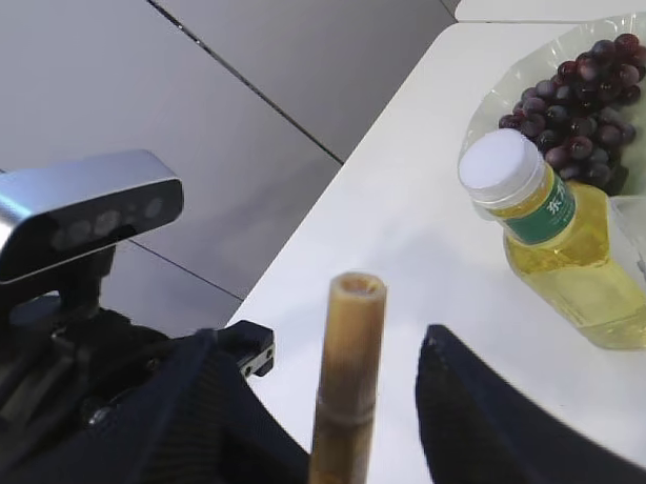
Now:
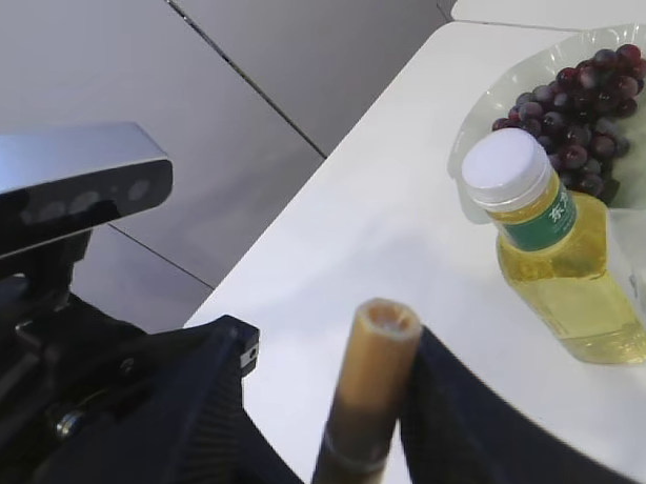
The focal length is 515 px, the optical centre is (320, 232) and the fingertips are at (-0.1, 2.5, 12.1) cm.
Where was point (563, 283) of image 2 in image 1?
[570, 273]
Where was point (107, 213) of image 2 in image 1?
[127, 230]
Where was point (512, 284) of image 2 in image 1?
[522, 277]
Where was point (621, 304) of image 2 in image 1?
[630, 289]
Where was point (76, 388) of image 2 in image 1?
[105, 385]
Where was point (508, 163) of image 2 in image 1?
[502, 162]
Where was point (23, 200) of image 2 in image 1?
[52, 221]
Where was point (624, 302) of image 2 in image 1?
[633, 287]
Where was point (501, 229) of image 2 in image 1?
[504, 225]
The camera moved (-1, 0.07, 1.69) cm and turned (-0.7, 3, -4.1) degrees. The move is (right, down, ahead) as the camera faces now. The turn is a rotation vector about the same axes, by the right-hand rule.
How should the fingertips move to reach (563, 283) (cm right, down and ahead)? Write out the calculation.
Same point in image 1: (570, 273)
Lens distortion: small
With the camera's turn undone = (570, 273) rotated by (0.7, -3, 4.1) degrees = (534, 282)
Parallax in x = 534 − 563 = -29 px
Pixels from centre = 534 − 320 = 214 px
Depth = (focal length × move right − pixels from centre × move ahead) ÷ parallax = (515 × (-1) − 214 × 1.69) ÷ (-29) = (-515 − 361.66) ÷ (-29) = -876.66 ÷ (-29) = 30.2 cm
Right of the camera = (x − centre x) × depth ÷ focal length = (563 − 320) × 30.2 ÷ 515 = 14.2 cm
Down from the camera = (y − centre y) × depth ÷ focal length = (283 − 232) × 30.2 ÷ 515 = 3.0 cm
From the fingertips = (right, down, depth) − fingertips = (14.2, 3.0, 30.2) − (-0.1, 2.5, 12.1) = (14.3, 0.5, 18.1) cm
Would closing now pinch that exact spot? no
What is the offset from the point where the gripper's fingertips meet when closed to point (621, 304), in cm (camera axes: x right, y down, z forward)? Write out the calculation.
Same point in image 1: (630, 289)
Lens distortion: small
With the camera's turn undone = (630, 289) rotated by (0.7, -3, 4.1) degrees = (590, 301)
Parallax in x = 590 − 621 = -31 px
Pixels from centre = 590 − 320 = 270 px
Depth = (focal length × move right − pixels from centre × move ahead) ÷ parallax = (515 × (-1) − 270 × 1.69) ÷ (-31) = (-515 − 456.3) ÷ (-31) = -971.3 ÷ (-31) = 31.3 cm
Right of the camera ≈ 18.1 cm
Down from the camera ≈ 4.3 cm
From the fingertips = (right, down, depth) − fingertips = (18.1, 4.3, 31.3) − (-0.1, 2.5, 12.1) = (18.2, 1.8, 19.2) cm
Would closing now pinch that exact spot? no
